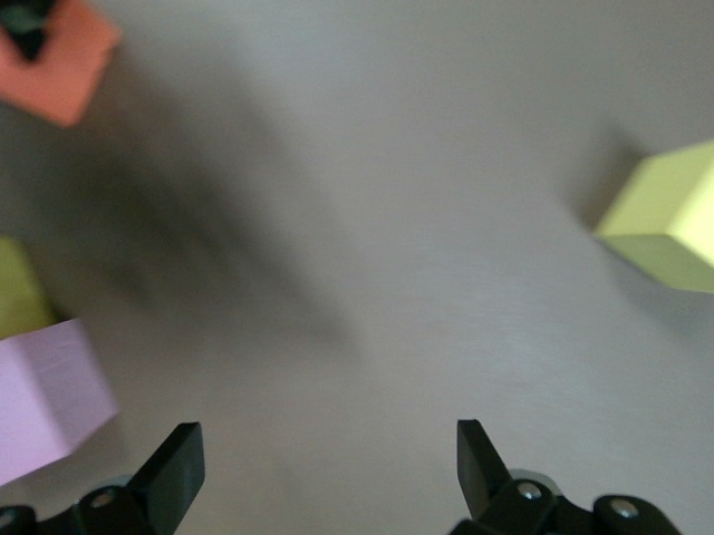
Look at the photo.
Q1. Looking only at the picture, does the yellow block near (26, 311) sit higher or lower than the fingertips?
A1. higher

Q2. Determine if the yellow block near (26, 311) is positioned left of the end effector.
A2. yes

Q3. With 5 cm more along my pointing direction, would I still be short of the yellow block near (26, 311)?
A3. yes

